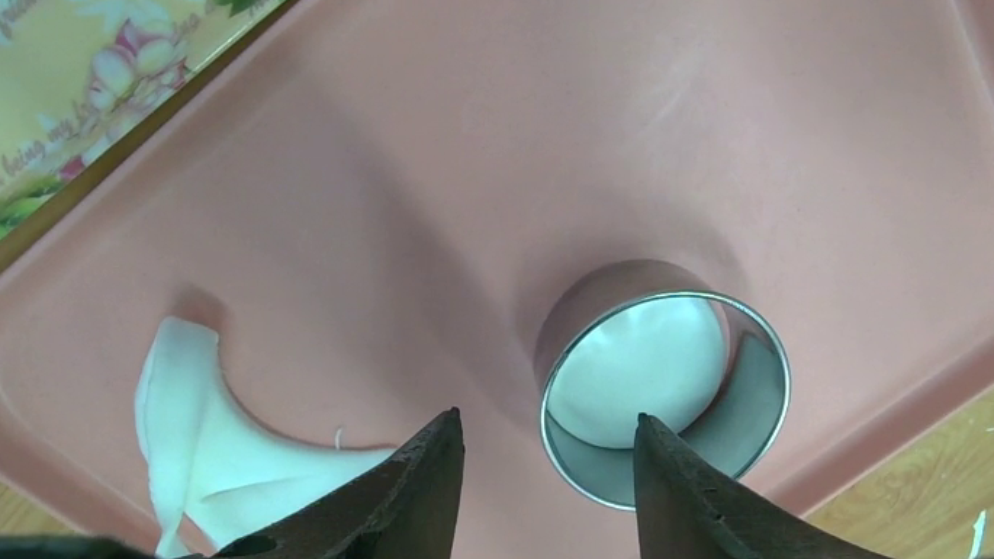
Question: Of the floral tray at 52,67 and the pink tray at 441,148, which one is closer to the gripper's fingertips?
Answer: pink tray

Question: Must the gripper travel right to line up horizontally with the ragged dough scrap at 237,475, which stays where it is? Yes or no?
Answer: No.

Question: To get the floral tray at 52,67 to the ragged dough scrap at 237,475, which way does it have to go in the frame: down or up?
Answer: down

